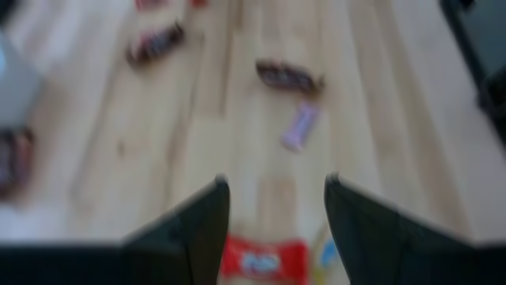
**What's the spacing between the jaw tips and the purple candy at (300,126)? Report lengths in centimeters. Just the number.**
20.6

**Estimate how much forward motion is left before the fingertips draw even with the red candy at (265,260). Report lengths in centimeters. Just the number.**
8.7

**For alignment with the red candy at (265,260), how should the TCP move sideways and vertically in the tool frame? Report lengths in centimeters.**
left by 0.1 and down by 12.3

